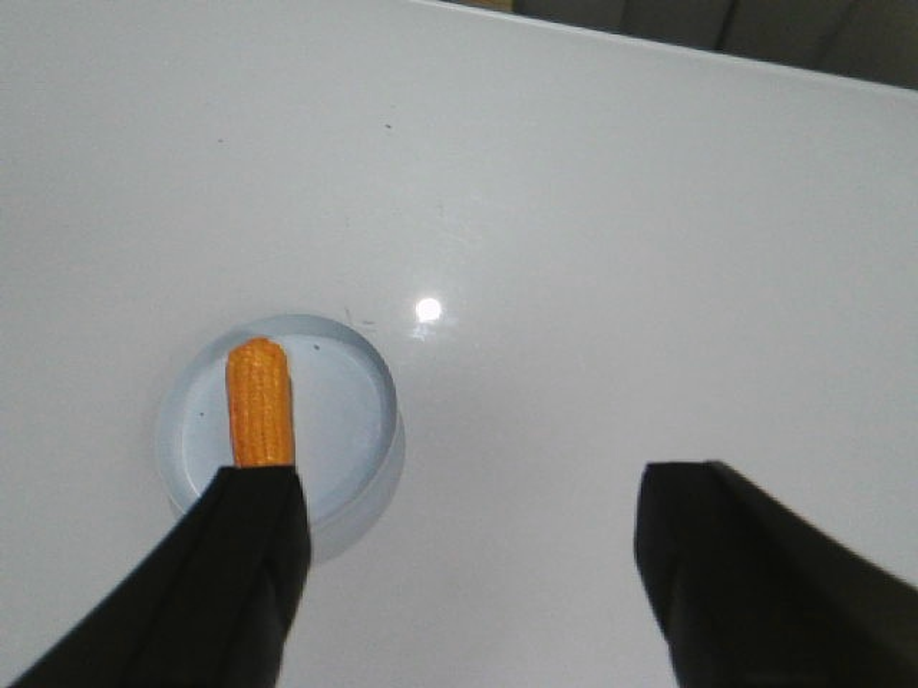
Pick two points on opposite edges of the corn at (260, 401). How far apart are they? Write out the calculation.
Physical span ≈ 4.5 cm
Endpoints: (228, 405), (290, 399)
Span in the image = √((290 − 228)² + (405 − 399)²) = 62 px
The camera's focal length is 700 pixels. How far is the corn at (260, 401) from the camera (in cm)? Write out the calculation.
Depth = focal length × physical span ÷ span in the image = 700 × 4.5 ÷ 62 = 50.8 cm
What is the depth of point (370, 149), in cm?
67.4
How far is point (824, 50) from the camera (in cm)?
77.7
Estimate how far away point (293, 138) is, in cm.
68.4
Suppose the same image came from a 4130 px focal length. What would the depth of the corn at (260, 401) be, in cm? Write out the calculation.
Depth = focal length × physical span ÷ span in the image = 4130 × 4.5 ÷ 62 = 299.8 cm
